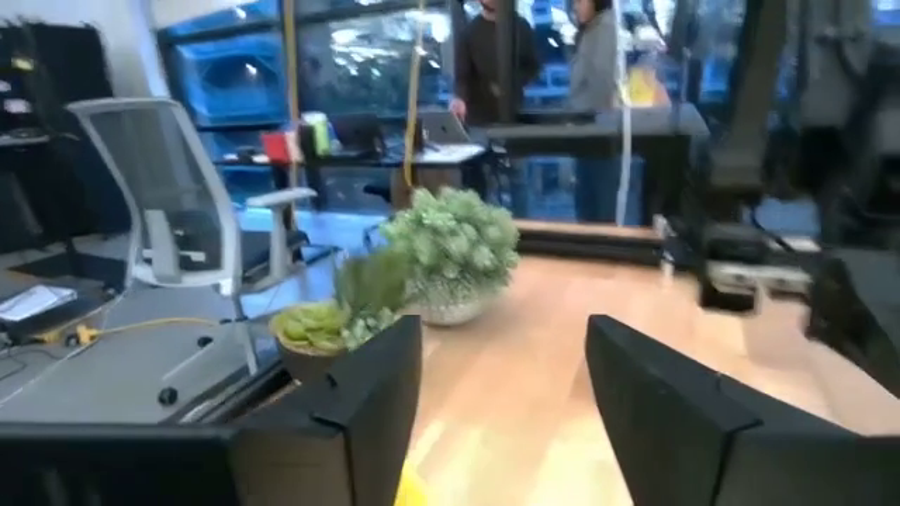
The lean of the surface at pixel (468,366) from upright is 90°.
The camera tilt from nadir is 69°.
